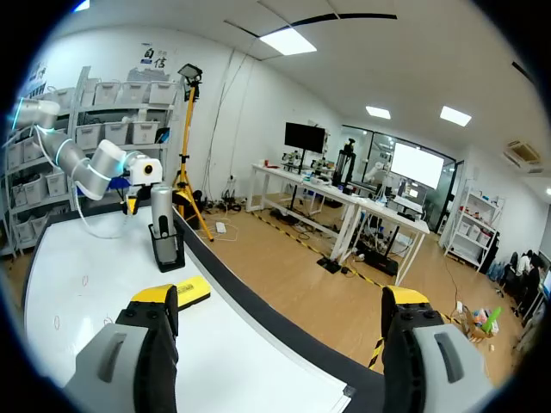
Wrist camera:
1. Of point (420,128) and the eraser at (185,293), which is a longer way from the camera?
Point (420,128)
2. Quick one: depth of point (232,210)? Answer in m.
2.78m
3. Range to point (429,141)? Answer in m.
3.70m
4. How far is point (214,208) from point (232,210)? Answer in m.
0.27m
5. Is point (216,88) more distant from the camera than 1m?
Yes
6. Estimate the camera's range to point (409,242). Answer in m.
2.28m
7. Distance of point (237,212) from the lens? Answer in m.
2.76m
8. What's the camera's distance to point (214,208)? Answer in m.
2.69m
